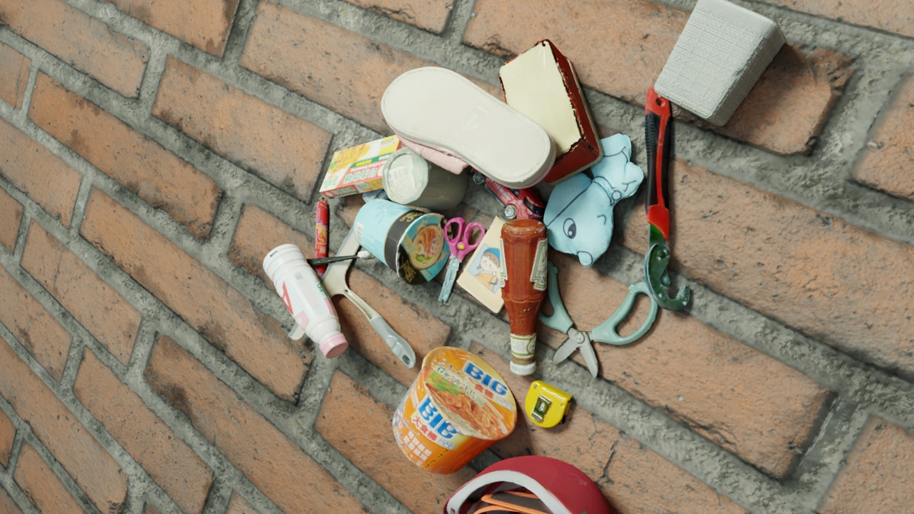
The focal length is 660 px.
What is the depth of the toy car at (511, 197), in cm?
89.2
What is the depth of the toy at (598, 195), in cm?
83.5
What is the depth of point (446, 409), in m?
0.833
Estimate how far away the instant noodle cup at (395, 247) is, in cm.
96.2
